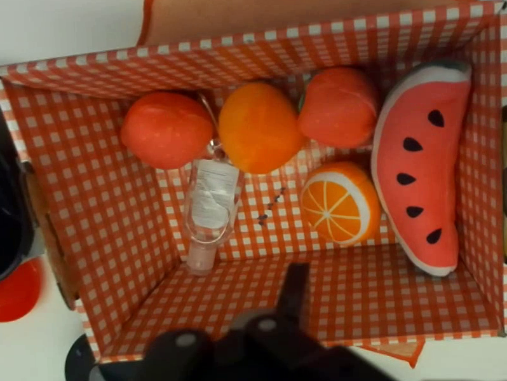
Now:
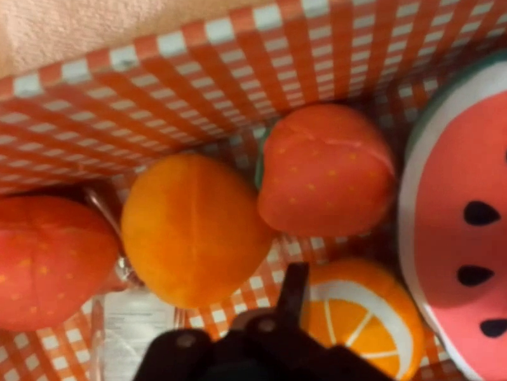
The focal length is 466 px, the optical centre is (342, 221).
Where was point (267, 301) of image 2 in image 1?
[304, 181]
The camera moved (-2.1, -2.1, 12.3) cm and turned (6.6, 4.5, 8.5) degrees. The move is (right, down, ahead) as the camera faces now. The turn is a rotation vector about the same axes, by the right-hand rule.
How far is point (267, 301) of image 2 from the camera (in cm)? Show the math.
Match in image 1: (304, 181)
Lens distortion: small
Without the rotation = (304, 181) rotated by (-6.6, -4.5, -8.5) degrees = (266, 243)
Parallax in y = 243 - 301 = -58 px
Pixels from centre = 243 - 221 = 22 px
Depth = (focal length × move down - pixels from centre × move ahead) / parallax = (466 × (-2.1) - 22 × 12.3) / (-58) = (-978.6 - 270.6) / (-58) = -1249.2 / (-58) = 21.5 cm
